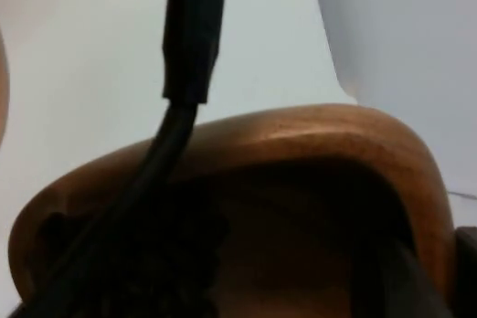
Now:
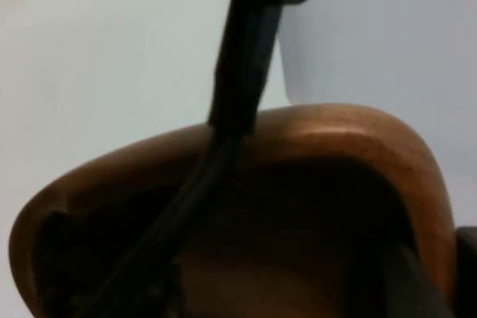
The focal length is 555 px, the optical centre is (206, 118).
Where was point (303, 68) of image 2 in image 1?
[355, 49]
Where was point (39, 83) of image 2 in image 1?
[84, 86]
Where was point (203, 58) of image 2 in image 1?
[246, 49]
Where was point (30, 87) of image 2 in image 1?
[75, 90]
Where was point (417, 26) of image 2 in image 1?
out of view
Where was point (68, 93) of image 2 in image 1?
[112, 94]
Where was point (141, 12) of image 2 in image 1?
hidden
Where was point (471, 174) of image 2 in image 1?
out of view
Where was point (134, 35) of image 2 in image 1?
hidden
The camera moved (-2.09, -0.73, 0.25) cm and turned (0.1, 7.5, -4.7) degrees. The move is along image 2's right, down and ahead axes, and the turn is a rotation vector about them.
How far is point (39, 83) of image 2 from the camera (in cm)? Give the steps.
Same point in image 1: (84, 86)
Lens distortion: small
With the camera's turn undone = (84, 86) rotated by (-0.1, -7.5, 4.7) degrees = (8, 72)
Shift in x = 8 - 39 = -31 px
Pixels from centre = 8 - 206 = -198 px
Depth = (focal length * move right - pixels from centre * move ahead) / shift = (555 * (-2.09) - (-198) * 0.25) / (-31) = (-1159.95 - (-49.5)) / (-31) = -1110.45 / (-31) = 35.8 cm
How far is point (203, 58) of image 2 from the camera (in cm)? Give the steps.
Same point in image 1: (246, 49)
Lens distortion: small
With the camera's turn undone = (246, 49) rotated by (-0.1, -7.5, 4.7) degrees = (179, 51)
Shift in x = 179 - 203 = -24 px
Pixels from centre = 179 - 206 = -27 px
Depth = (focal length * move right - pixels from centre * move ahead) / shift = (555 * (-2.09) - (-27) * 0.25) / (-24) = (-1159.95 - (-6.75)) / (-24) = -1153.2 / (-24) = 48.1 cm
